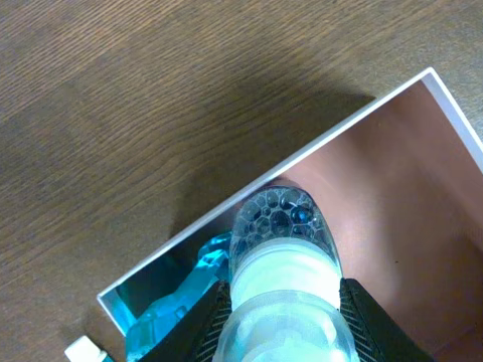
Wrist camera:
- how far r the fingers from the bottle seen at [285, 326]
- The distance separating the bottle seen at [285, 326] from the fingertips is 0.016m.
